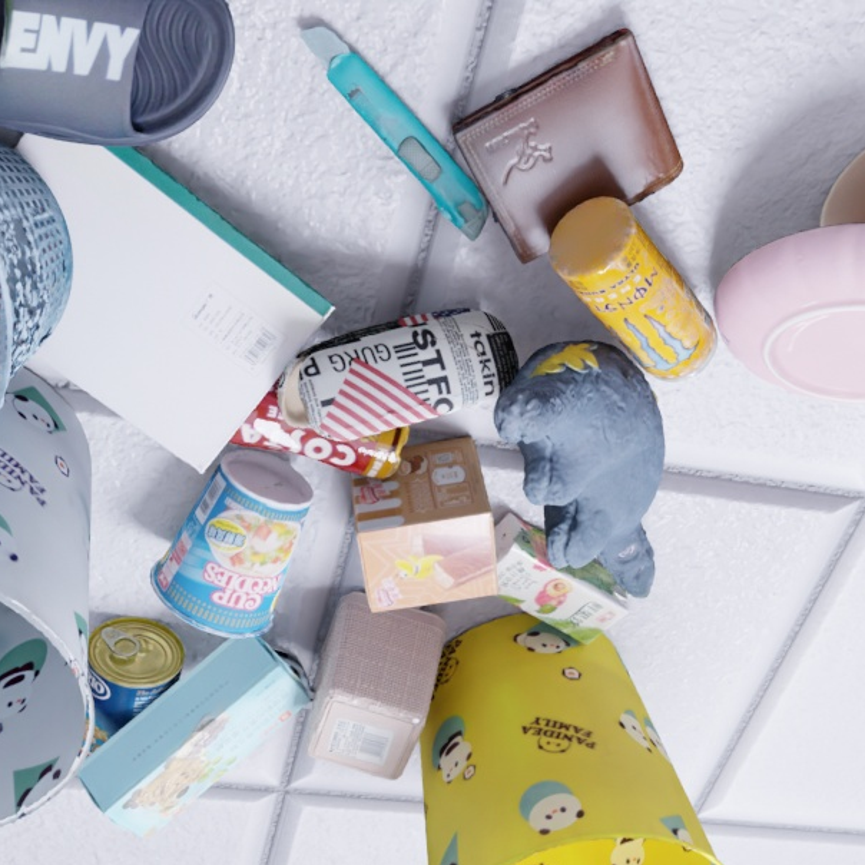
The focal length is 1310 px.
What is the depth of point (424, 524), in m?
0.911
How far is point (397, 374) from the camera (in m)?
0.829
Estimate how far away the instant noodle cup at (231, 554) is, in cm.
94.6
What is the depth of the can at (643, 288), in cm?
84.9
